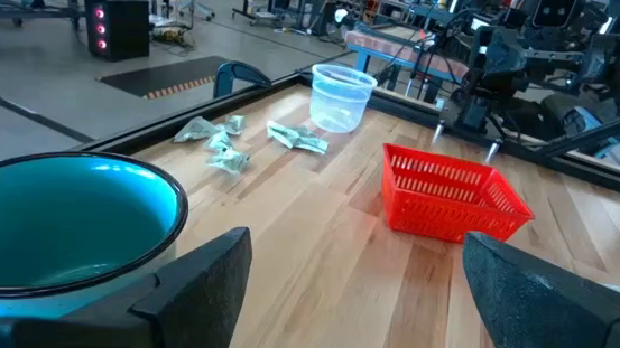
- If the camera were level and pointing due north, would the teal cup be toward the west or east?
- west
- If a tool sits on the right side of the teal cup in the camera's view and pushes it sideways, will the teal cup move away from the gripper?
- yes
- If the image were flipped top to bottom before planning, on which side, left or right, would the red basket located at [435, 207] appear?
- right
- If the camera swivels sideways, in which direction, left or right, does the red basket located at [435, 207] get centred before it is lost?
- right
